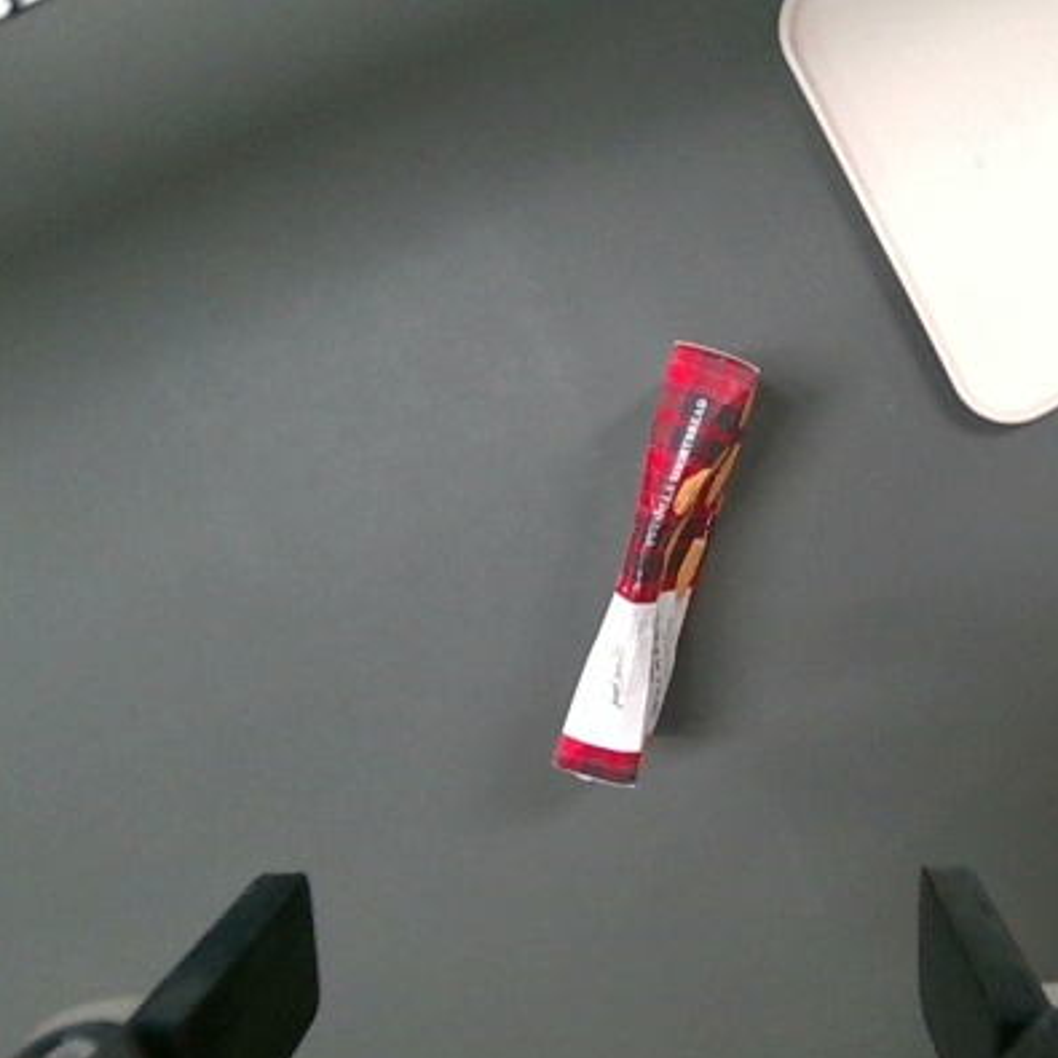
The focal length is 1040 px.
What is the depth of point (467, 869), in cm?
60.7
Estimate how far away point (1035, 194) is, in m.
0.561
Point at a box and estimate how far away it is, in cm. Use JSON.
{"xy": [660, 563], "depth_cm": 48.6}
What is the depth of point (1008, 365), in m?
0.570
